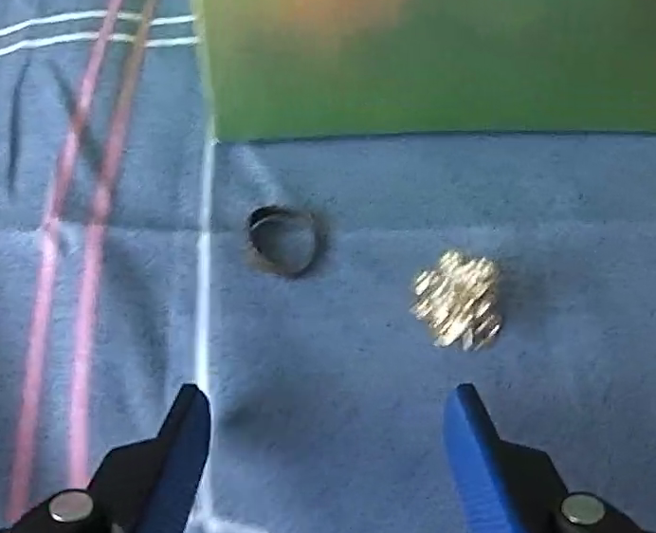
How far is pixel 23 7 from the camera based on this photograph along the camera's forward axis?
0.205 m

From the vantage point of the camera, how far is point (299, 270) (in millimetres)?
152

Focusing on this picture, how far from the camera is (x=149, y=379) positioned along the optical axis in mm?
135

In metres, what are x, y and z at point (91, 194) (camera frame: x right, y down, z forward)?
(-0.069, -0.021, 0.160)

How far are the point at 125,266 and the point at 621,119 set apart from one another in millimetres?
163

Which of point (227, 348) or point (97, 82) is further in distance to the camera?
point (97, 82)

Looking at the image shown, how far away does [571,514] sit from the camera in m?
0.075

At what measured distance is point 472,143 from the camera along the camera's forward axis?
0.176 m

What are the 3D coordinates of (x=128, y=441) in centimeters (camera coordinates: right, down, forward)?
(-4.7, 4.1, 12.7)

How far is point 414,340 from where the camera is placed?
0.472 feet

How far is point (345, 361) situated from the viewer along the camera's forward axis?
141 mm

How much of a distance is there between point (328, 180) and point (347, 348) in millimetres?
51

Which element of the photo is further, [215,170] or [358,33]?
[215,170]

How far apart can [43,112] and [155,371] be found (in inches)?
4.04

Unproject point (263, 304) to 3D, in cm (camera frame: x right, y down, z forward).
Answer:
(-1.6, 1.0, 14.7)

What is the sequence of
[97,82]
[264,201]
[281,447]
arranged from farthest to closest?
[97,82]
[264,201]
[281,447]

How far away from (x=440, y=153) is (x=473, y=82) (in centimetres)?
2.5

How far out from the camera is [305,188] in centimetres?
16.5

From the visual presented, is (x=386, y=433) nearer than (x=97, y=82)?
Yes

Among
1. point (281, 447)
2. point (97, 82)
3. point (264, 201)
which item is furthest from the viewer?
point (97, 82)

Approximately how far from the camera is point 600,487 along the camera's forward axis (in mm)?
126

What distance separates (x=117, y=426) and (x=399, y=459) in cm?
6.7

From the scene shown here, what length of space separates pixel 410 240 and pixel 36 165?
0.117 metres
